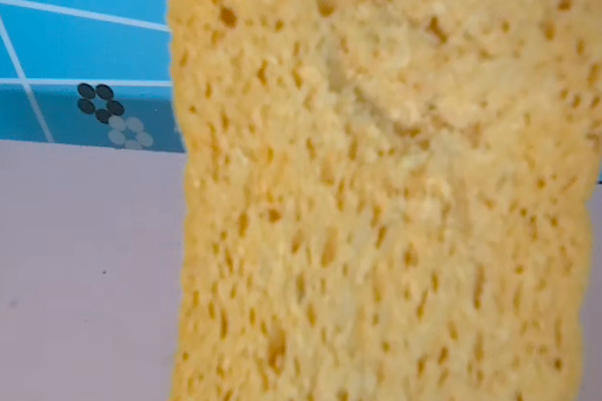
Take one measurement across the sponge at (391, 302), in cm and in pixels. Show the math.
Physical size ~ 4.8 cm
Edges: (183, 299), (580, 305)
Size in pixels = sqrt((580 - 183)**2 + (305 - 299)**2) = 397 px
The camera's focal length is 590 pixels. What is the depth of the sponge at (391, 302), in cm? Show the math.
Distance from the camera = focal length * physical size / size in pixels = 590 * 4.8 / 397 = 7.1 cm
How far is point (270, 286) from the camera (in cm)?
7.0
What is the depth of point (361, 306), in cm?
6.8
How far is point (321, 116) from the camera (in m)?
0.07
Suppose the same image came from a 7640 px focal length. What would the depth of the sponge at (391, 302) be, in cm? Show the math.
Distance from the camera = focal length * physical size / size in pixels = 7640 * 4.8 / 397 = 92.4 cm
